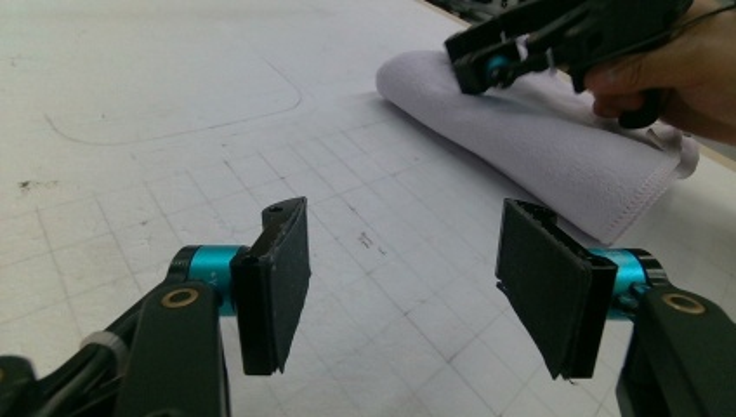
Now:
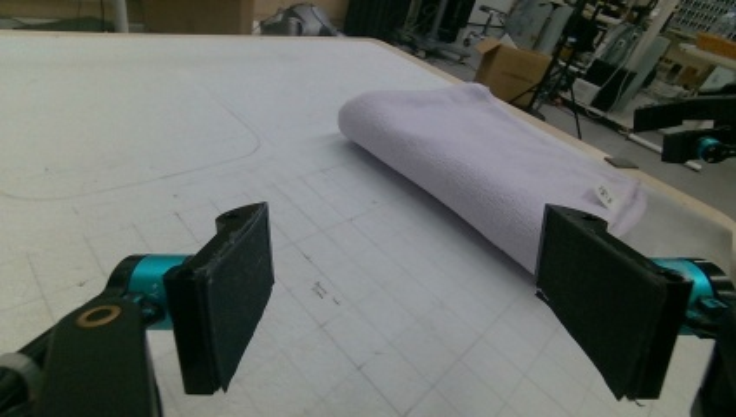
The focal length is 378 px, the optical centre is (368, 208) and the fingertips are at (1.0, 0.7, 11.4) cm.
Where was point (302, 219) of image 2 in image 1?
[346, 172]
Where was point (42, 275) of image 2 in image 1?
[109, 213]
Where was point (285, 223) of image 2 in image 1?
[330, 175]
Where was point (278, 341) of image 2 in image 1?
[328, 285]
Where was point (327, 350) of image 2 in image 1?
[374, 295]
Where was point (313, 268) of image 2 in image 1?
[358, 219]
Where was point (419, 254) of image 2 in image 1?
[461, 211]
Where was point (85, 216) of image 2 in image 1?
[143, 161]
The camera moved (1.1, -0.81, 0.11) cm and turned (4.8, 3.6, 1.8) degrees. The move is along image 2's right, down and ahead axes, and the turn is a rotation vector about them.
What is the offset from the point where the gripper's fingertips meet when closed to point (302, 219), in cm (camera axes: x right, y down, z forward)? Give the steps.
Match in image 1: (346, 172)
Lens distortion: small
Corrected for the turn = (346, 172) rotated by (-4.8, -3.6, -1.8) degrees = (322, 205)
Shift in x = 322 - 302 = 20 px
Pixels from centre = 322 - 368 = -46 px
Depth = (focal length * move right - pixels from centre * move ahead) / shift = (378 * 1.1 - (-46) * 0.11) / 20 = (415.8 - (-5.06)) / 20 = 420.86 / 20 = 21.0 cm
Right of the camera = (x - centre x) * depth / focal length = (302 - 368) * 21.0 / 378 = -3.7 cm
Down from the camera = (y - centre y) * depth / focal length = (219 - 208) * 21.0 / 378 = 0.6 cm
Offset = (right, down, depth) - fingertips = (-3.7, 0.6, 21.0) - (1.0, 0.7, 11.4) = (-4.7, -0.1, 9.6) cm
Between the fingers? no
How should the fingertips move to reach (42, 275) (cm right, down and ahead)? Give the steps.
Match in image 1: (109, 213)
Lens distortion: small
Corrected for the turn = (109, 213) rotated by (-4.8, -3.6, -1.8) degrees = (72, 255)
Shift in x = 72 - 42 = 30 px
Pixels from centre = 72 - 368 = -296 px
Depth = (focal length * move right - pixels from centre * move ahead) / shift = (378 * 1.1 - (-296) * 0.11) / 30 = (415.8 - (-32.56)) / 30 = 448.36 / 30 = 14.9 cm
Right of the camera ~ -13.0 cm
Down from the camera ~ 2.7 cm
Offset = (right, down, depth) - fingertips = (-13.0, 2.7, 14.9) - (1.0, 0.7, 11.4) = (-14.0, 2.0, 3.5) cm
Between the fingers? no
